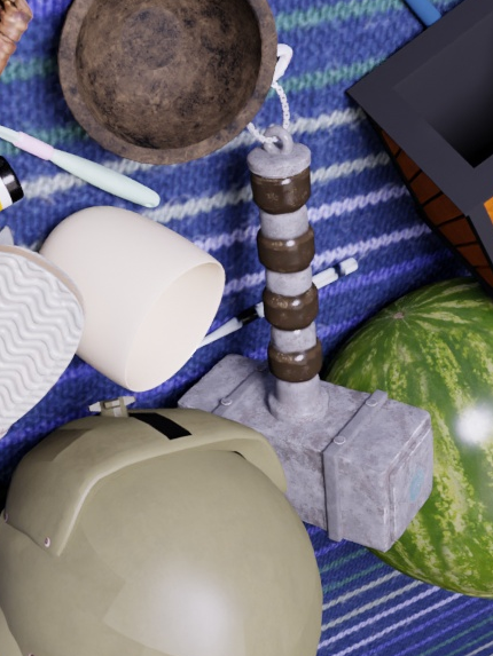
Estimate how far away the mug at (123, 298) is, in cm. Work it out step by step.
Edges: (45, 239), (200, 343)
Physical size across the view ≈ 11.9 cm
Size in the image = √((200 − 45)² + (343 − 239)²) = 187 px
Focal length ≈ 1050 px
Distance from the camera = focal length × physical size ÷ size in the image = 1050 × 11.9 ÷ 187 = 66.8 cm
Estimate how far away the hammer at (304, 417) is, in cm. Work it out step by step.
Edges: (250, 126), (423, 506)
Physical size across the view ≈ 28.3 cm
Size in the image = √((423 − 250)² + (506 − 126)²) = 418 px
Distance from the camera = focal length × physical size ÷ size in the image = 1050 × 28.3 ÷ 418 = 71.1 cm
